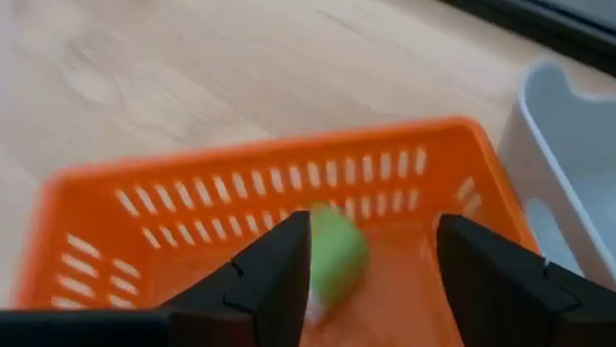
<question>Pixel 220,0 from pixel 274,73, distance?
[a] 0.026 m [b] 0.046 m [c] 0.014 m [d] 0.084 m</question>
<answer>[d]</answer>
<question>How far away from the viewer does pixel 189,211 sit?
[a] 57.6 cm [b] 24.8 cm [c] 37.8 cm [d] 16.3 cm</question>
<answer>[d]</answer>
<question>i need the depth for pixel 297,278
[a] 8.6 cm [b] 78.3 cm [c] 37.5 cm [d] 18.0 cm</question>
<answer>[a]</answer>
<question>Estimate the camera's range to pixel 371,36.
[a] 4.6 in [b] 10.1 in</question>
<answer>[b]</answer>
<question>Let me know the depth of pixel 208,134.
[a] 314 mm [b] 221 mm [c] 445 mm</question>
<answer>[b]</answer>
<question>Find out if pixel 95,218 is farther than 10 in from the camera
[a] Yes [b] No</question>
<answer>[b]</answer>
